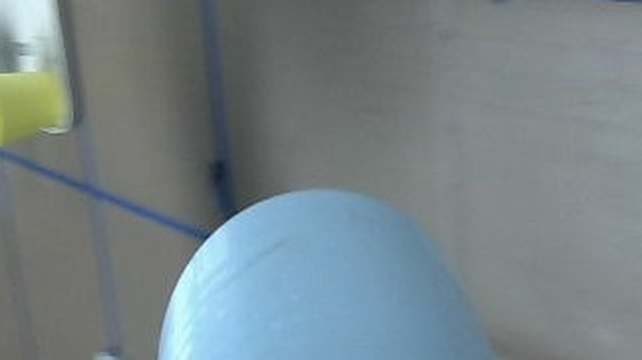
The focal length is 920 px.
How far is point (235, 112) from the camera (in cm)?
74.5
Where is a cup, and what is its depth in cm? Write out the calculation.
Position in the image: (16, 106)
Opposite edges: (13, 74), (17, 138)
Size in the image = sqrt((17 - 13)^2 + (138 - 74)^2) = 64 px
Physical size ≈ 6.4 cm
Distance = focal length * physical size / size in the image = 920 * 6.4 / 64 = 92.0 cm
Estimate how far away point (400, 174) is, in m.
0.618
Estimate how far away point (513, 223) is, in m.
0.555
